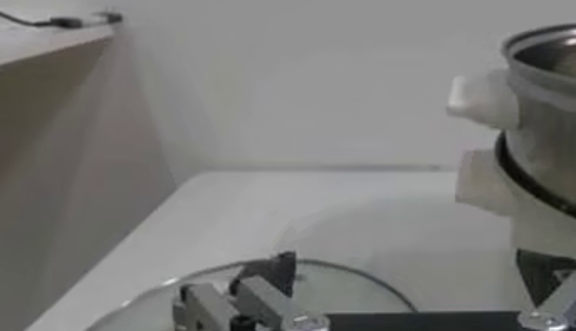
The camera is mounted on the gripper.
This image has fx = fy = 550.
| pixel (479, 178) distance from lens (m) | 0.361 |
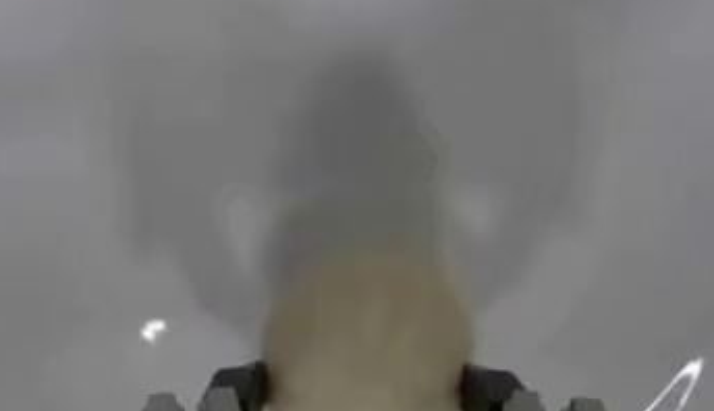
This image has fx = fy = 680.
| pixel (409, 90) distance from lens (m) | 0.248 |
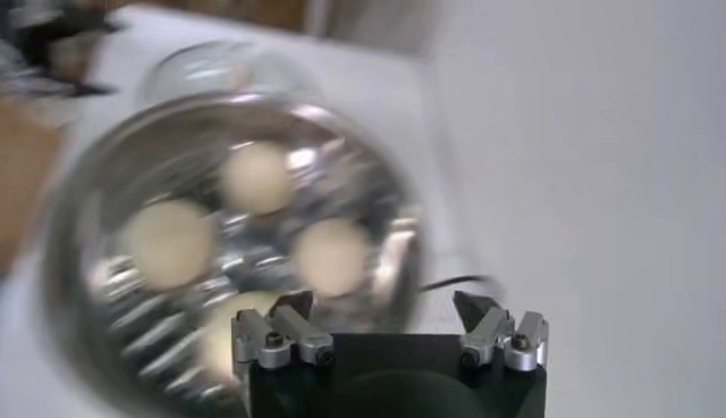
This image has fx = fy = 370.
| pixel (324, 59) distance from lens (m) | 0.738 |
